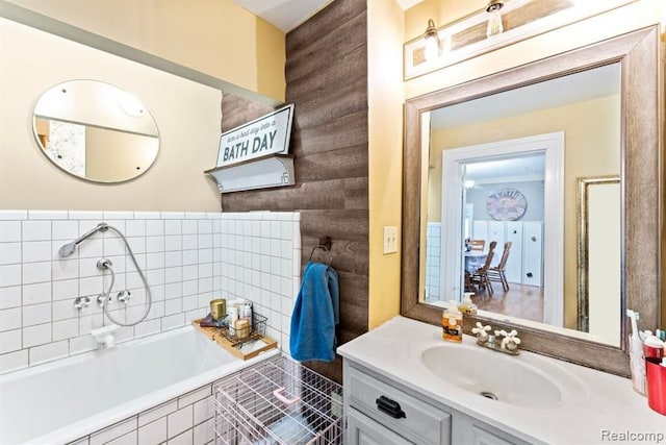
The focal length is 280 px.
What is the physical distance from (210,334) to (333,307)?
3.54ft

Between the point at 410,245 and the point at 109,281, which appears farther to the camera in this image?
the point at 109,281

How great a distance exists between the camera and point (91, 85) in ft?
6.13

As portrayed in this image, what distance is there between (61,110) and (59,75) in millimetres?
221

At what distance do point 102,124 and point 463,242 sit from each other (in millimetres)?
2426

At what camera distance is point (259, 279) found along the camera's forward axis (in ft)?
6.27

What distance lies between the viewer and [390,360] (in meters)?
1.05

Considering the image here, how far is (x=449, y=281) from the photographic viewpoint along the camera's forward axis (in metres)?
1.39

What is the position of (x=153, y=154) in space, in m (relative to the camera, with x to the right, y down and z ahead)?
(-1.37, -0.52, 2.14)

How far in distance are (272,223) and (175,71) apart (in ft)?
3.05

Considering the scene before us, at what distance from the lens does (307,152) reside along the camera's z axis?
5.16 ft

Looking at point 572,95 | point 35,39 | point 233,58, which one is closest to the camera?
point 572,95

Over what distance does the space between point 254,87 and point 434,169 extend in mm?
1061

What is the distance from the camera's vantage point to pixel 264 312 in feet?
6.10

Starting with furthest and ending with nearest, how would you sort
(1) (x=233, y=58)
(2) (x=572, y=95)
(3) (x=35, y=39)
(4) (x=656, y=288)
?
(3) (x=35, y=39) > (1) (x=233, y=58) > (2) (x=572, y=95) > (4) (x=656, y=288)

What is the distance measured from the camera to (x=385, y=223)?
4.56 feet

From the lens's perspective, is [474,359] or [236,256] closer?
[474,359]

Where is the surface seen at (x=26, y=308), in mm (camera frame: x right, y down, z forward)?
(-1698, 479, 1551)

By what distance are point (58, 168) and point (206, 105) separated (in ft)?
3.69

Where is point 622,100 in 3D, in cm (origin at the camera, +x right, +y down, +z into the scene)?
(98, -41, 95)

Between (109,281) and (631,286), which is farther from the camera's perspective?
(109,281)

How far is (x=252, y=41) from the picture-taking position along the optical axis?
1.50m

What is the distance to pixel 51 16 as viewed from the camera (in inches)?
37.6
